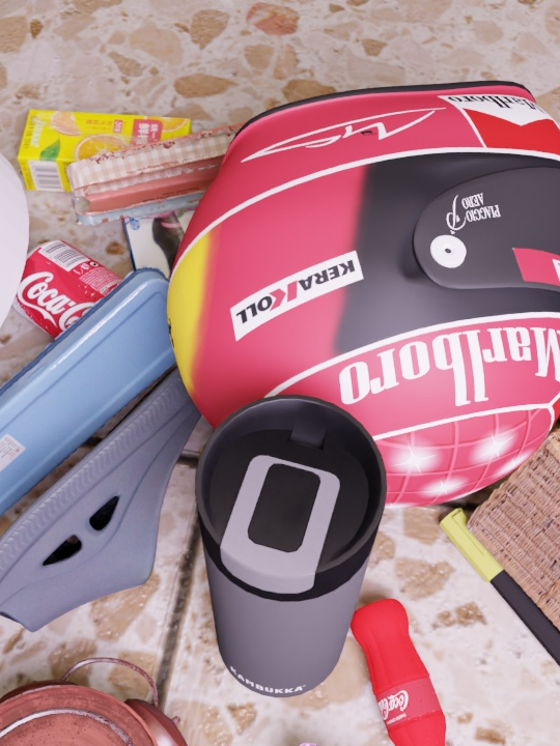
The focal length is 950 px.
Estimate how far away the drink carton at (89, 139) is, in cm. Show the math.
Opposite edges: (25, 123), (191, 132)
Actual size: about 13.7 cm
Apparent size = sqrt((191 - 25)^2 + (132 - 123)^2) = 166 px
Depth = focal length * actual size / apparent size = 950 * 13.7 / 166 = 78.4 cm
